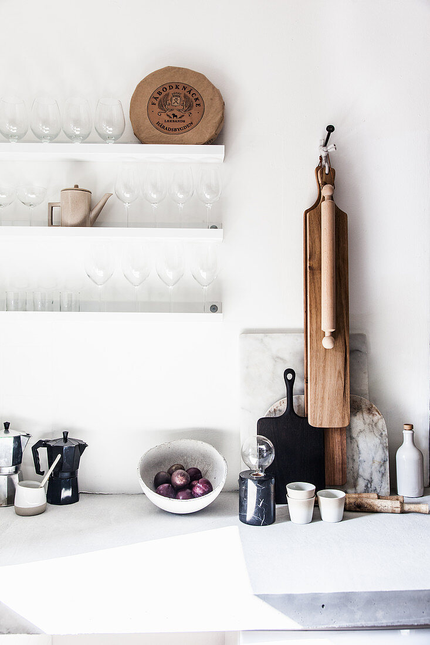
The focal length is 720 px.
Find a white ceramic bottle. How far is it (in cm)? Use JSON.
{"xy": [409, 465], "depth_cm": 194.7}
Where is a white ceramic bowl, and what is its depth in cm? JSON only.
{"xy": [188, 460], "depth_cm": 197.6}
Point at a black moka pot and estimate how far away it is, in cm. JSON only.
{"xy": [62, 469], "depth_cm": 191.1}
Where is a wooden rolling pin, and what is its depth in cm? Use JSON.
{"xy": [327, 268], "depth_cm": 193.4}
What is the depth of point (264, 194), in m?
2.06
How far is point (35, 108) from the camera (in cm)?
197.1
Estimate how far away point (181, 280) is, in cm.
204.1
